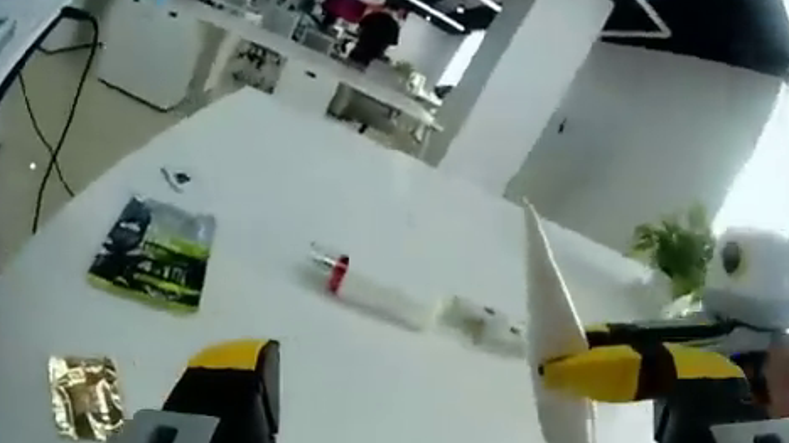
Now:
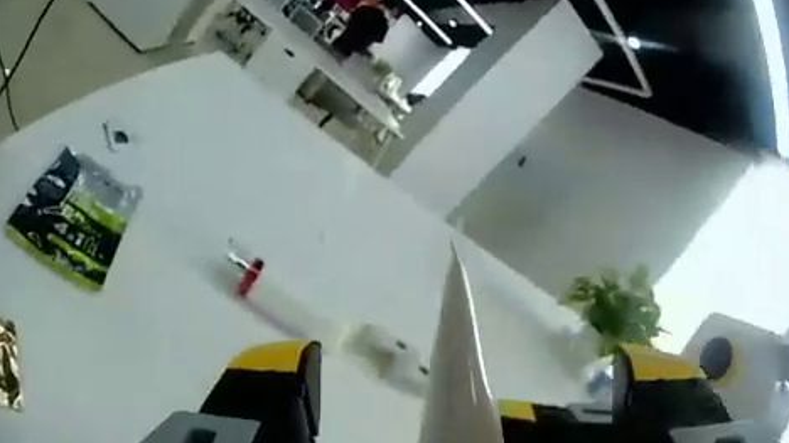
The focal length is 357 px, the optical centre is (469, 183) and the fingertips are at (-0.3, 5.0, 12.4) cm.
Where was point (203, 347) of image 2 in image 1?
[306, 346]
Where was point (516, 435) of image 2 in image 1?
[595, 339]
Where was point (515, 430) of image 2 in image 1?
[594, 336]
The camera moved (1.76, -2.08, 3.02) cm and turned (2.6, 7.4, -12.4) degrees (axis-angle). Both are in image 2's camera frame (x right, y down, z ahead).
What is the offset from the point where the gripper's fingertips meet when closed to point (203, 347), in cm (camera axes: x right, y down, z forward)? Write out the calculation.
In image 1: (306, 346)
Lens distortion: too large to triangulate
Depth ≈ 22.1 cm
Right of the camera ≈ -23.3 cm
Down from the camera ≈ 14.3 cm
From the fingertips = (right, down, depth) - fingertips = (-23.3, 14.3, 22.1) - (-0.3, 5.0, 12.4) = (-23.0, 9.3, 9.7) cm
Between the fingers? no
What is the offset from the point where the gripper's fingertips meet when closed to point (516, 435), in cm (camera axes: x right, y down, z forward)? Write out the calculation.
In image 1: (595, 339)
Lens distortion: too large to triangulate
Depth ≈ 13.7 cm
Right of the camera ≈ 2.2 cm
Down from the camera ≈ 11.9 cm
From the fingertips = (right, down, depth) - fingertips = (2.2, 11.9, 13.7) - (-0.3, 5.0, 12.4) = (2.5, 6.9, 1.3) cm
Between the fingers? no
